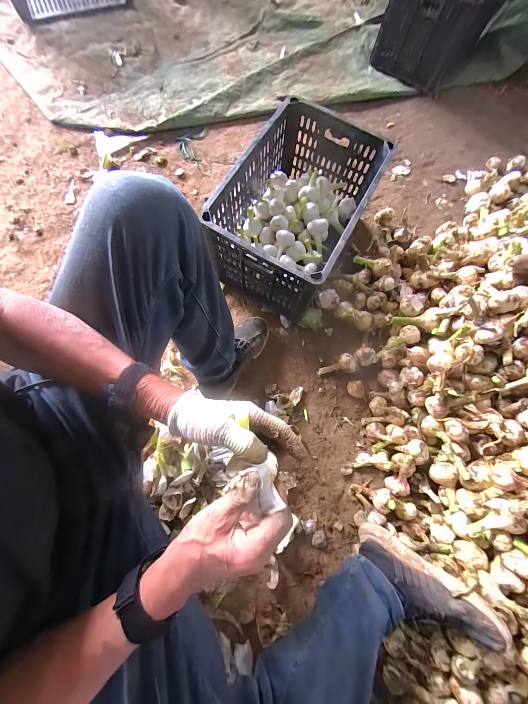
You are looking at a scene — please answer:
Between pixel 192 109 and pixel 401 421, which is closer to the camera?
pixel 401 421

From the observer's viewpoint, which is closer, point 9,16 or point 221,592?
point 221,592

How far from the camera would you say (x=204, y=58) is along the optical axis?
3.299ft

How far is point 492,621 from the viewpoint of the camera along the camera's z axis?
1.433 feet

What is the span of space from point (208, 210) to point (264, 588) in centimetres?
84.5

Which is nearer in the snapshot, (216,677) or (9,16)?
(216,677)

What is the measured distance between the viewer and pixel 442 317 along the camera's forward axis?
616 mm

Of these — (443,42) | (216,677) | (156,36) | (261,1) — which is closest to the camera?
(216,677)

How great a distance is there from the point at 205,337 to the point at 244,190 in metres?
0.431

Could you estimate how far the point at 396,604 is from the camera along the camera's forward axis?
474mm

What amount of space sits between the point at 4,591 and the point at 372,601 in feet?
1.746

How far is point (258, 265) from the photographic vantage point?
583 mm

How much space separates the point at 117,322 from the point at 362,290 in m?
0.627

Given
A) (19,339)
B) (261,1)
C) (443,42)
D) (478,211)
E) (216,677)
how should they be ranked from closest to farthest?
(19,339) → (216,677) → (478,211) → (443,42) → (261,1)

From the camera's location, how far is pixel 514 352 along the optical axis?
55.1cm

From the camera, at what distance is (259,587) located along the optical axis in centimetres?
58.1

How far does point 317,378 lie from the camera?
2.315ft

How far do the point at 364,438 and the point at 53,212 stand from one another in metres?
1.145

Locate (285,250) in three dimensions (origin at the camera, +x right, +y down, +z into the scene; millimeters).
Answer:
(60, -287, 724)

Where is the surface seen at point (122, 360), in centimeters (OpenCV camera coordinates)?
(-16.7, 1.1, 30.2)

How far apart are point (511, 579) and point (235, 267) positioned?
2.841 feet

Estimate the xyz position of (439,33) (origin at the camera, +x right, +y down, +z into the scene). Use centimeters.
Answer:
(63.1, -114.7, 92.1)

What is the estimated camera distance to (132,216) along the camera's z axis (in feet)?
0.861
